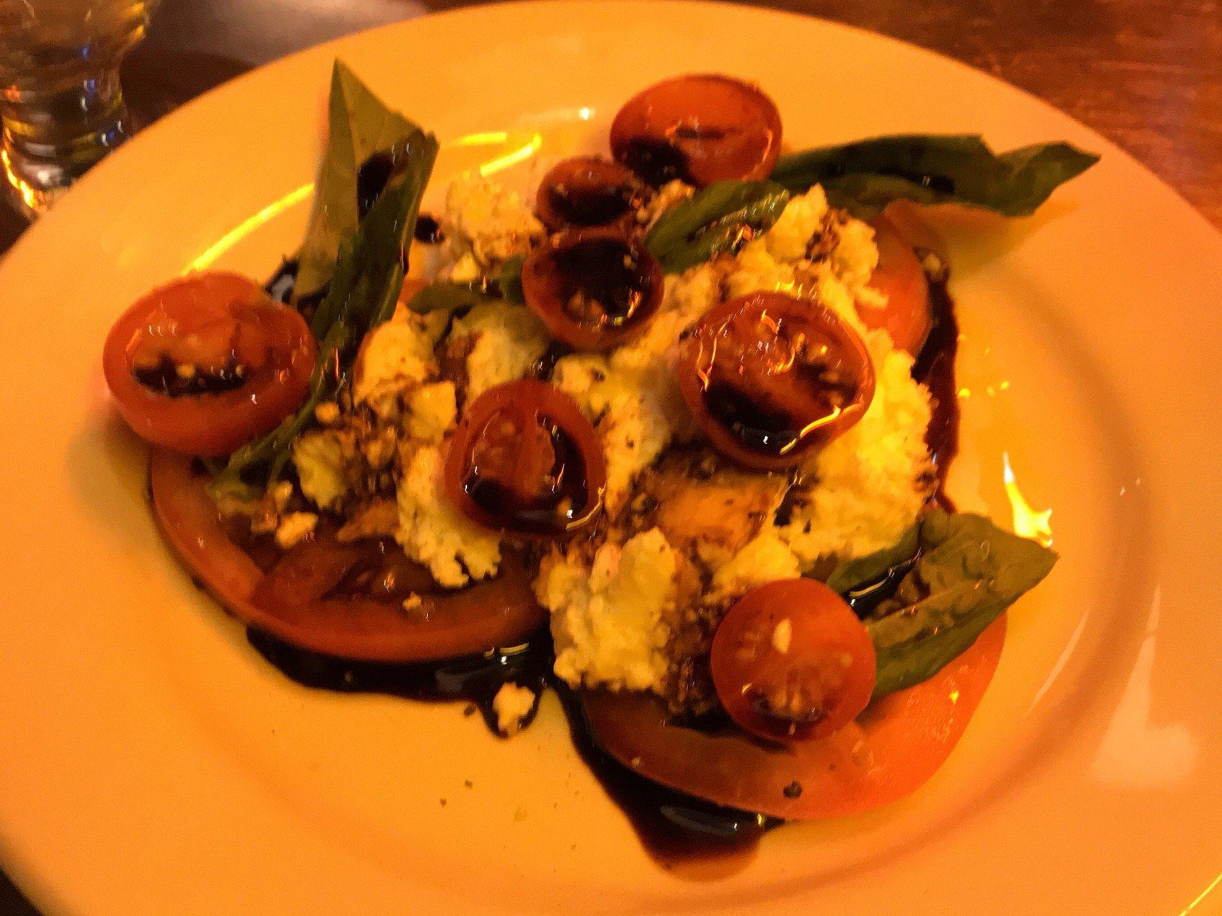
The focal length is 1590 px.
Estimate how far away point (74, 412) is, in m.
0.28
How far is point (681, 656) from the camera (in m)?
0.26
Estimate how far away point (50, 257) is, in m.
0.29
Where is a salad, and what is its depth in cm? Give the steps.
Pixel: (609, 448)
Endpoints: (104, 354), (1052, 555)
Span in the image = sqrt((1052 - 104)**2 + (555 - 354)**2) = 969 px
Real span ~ 16.4 cm
Distance from the camera = focal length * real span / span in the image = 1590 * 16.4 / 969 = 26.9 cm
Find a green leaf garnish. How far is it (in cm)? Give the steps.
Pixel: (354, 270)
Endpoints: (274, 476), (411, 125)
Span in the image = sqrt((411 - 274)**2 + (476 - 125)**2) = 377 px
Real span ~ 7.0 cm
Distance from the camera = focal length * real span / span in the image = 1590 * 7.0 / 377 = 29.5 cm
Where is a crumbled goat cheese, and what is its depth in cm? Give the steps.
Pixel: (654, 418)
Endpoints: (578, 680), (872, 232)
Span in the image = sqrt((872 - 578)**2 + (680 - 232)**2) = 536 px
Real span ~ 9.2 cm
Distance from the camera = focal length * real span / span in the image = 1590 * 9.2 / 536 = 27.3 cm
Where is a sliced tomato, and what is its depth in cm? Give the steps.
Pixel: (804, 765)
Endpoints: (614, 757), (965, 725)
Span in the image = sqrt((965 - 614)**2 + (757 - 725)**2) = 352 px
Real span ~ 5.5 cm
Distance from the camera = focal length * real span / span in the image = 1590 * 5.5 / 352 = 24.8 cm
